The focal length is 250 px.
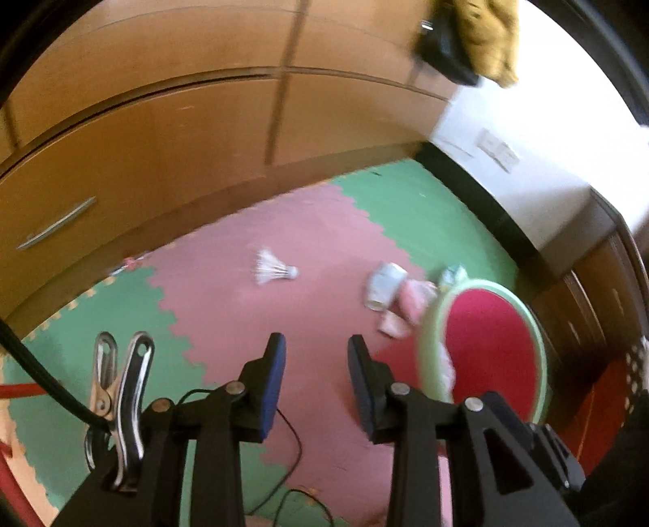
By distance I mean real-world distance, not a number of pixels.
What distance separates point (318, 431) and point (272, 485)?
0.421ft

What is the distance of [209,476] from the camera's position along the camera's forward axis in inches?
1.71

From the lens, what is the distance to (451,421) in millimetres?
66

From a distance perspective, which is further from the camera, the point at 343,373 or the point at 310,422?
the point at 343,373

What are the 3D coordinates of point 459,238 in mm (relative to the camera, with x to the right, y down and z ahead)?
(494, -130, 745)

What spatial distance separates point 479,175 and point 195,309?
1.068 metres

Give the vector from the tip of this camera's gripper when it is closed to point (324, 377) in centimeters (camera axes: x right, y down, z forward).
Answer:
(1.7, 14.8, 29.2)

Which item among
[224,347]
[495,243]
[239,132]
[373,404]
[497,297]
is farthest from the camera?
[495,243]

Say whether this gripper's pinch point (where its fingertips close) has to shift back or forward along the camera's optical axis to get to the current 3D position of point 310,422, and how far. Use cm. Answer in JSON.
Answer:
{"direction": "forward", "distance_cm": 24.4}

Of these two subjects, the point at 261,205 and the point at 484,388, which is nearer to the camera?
the point at 484,388

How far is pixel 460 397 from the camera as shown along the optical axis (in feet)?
1.162

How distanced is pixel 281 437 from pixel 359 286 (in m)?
0.346

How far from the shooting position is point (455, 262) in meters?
0.673

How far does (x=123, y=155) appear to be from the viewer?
223 mm

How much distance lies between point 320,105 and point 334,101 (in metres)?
0.038

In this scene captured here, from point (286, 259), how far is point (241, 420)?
0.470 meters

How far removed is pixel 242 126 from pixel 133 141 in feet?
0.569

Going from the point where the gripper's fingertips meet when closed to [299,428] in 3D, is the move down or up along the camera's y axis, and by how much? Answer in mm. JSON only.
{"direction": "down", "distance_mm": 222}

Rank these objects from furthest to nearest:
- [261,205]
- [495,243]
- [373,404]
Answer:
[495,243] > [261,205] > [373,404]

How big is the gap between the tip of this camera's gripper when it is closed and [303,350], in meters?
0.323

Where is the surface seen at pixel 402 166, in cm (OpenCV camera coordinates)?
(35.4, -44.3, 89.1)

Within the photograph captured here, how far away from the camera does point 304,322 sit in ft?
1.534

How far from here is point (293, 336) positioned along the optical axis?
17.49 inches

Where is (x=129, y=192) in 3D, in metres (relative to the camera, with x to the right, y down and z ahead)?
(-0.271, -0.121, 0.273)

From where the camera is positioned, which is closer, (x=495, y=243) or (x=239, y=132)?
(x=239, y=132)

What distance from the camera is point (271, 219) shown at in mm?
578

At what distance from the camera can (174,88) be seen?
0.680 feet
